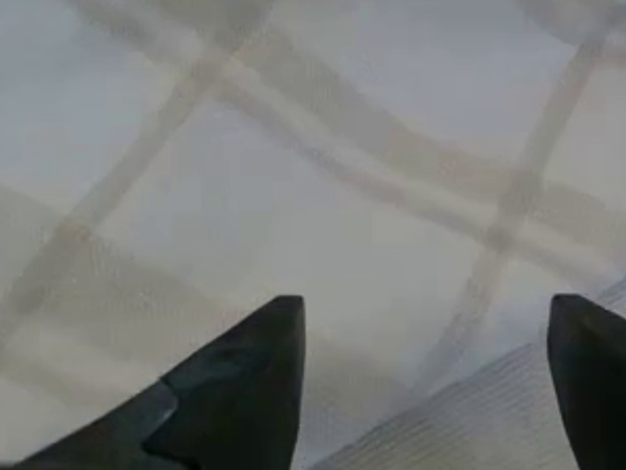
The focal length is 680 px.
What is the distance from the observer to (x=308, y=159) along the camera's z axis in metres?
0.159

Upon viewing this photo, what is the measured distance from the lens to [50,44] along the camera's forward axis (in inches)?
5.85

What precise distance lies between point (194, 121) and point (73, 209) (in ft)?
0.105

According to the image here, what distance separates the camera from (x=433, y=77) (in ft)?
0.547

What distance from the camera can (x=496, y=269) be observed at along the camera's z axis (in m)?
0.151

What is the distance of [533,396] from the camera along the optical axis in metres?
0.151

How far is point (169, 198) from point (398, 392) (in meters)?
0.065

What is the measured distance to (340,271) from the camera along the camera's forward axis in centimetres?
15.0

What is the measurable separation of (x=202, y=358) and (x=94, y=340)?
7.1 cm

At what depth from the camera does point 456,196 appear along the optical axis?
0.525ft

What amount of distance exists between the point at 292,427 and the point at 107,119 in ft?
0.289

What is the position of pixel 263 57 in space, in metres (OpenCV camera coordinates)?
(-0.011, -0.041, 0.157)

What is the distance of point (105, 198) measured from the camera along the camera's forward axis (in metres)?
0.149

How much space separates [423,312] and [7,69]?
0.104 m

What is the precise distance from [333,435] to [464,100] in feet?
0.288

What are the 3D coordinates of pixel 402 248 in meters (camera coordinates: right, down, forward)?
(0.021, 0.003, 0.153)

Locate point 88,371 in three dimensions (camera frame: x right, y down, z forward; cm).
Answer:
(-4.5, 2.8, 14.1)

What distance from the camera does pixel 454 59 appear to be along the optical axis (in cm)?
16.7
